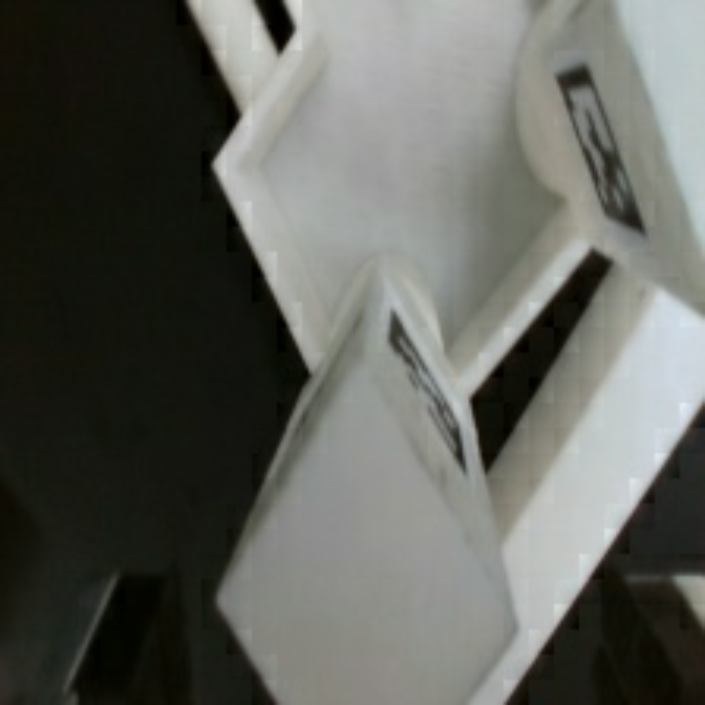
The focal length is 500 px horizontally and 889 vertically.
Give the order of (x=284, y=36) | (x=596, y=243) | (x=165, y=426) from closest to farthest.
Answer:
1. (x=596, y=243)
2. (x=284, y=36)
3. (x=165, y=426)

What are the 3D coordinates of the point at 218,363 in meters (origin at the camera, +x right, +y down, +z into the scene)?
(-0.047, 0.003, 0.170)

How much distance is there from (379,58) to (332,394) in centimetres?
9.8

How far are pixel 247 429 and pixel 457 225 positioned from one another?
0.265 feet

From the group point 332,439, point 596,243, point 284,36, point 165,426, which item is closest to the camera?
point 332,439

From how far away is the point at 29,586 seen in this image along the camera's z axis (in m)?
0.188

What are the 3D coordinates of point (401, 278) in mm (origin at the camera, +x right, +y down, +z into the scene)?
(11, -10, 128)

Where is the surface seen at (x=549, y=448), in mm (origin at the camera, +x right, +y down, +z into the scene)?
(54, 16, 141)

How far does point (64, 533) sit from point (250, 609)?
0.144 m

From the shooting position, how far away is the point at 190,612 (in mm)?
183

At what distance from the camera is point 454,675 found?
7.2 centimetres

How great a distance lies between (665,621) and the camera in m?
0.071

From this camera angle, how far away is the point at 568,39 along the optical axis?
0.299ft

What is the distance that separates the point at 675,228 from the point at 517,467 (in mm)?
82

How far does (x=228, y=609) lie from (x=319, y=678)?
0.015 metres

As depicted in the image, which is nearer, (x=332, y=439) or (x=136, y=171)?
(x=332, y=439)

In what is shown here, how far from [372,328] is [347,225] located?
0.082 metres

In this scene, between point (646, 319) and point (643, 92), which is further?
point (646, 319)

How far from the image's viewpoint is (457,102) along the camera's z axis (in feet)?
0.494

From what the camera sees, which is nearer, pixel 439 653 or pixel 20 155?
pixel 439 653

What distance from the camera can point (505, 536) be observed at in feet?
0.460

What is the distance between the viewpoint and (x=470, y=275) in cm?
15.6

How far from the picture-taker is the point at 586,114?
9.6 centimetres
